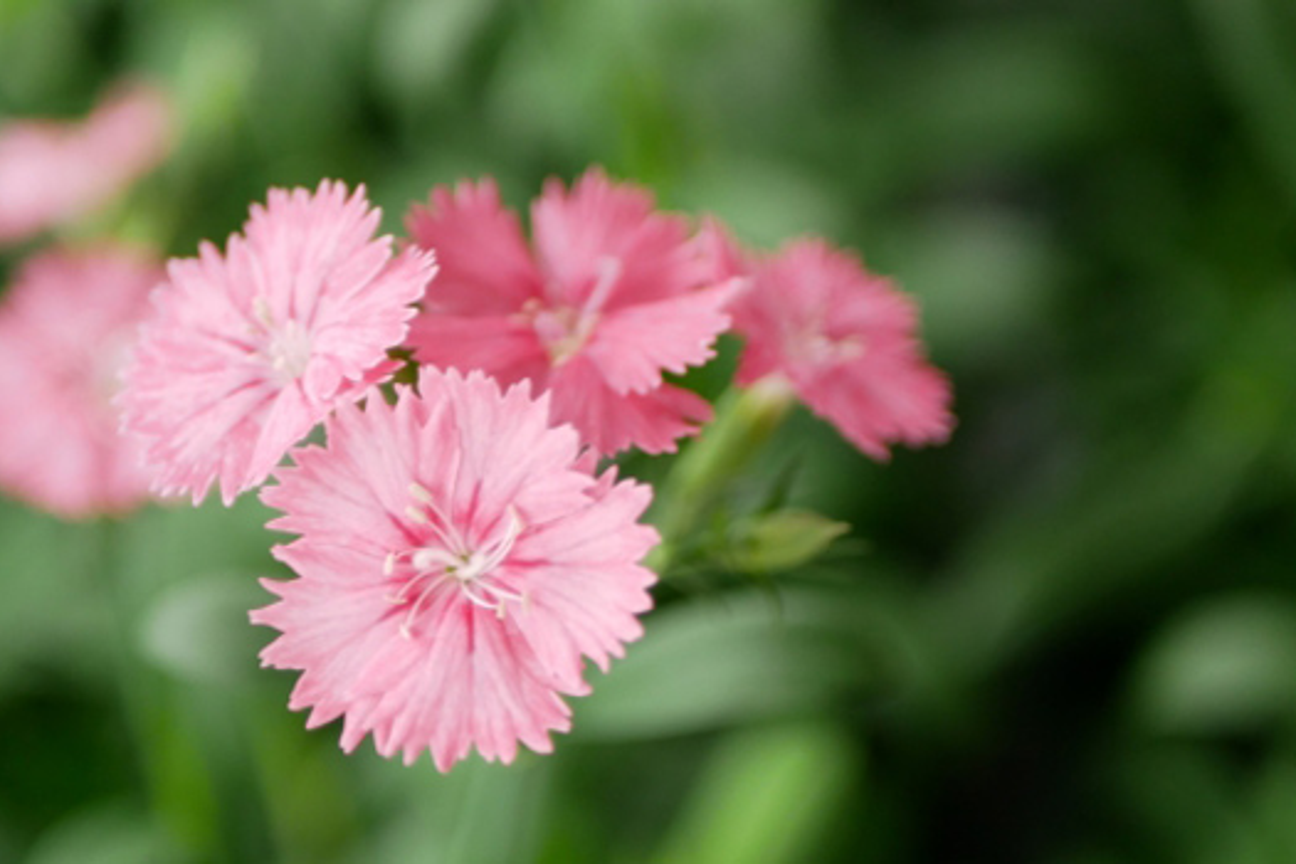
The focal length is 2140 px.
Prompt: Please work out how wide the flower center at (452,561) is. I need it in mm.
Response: 11 millimeters

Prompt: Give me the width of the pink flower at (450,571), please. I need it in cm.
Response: 3.0 centimeters

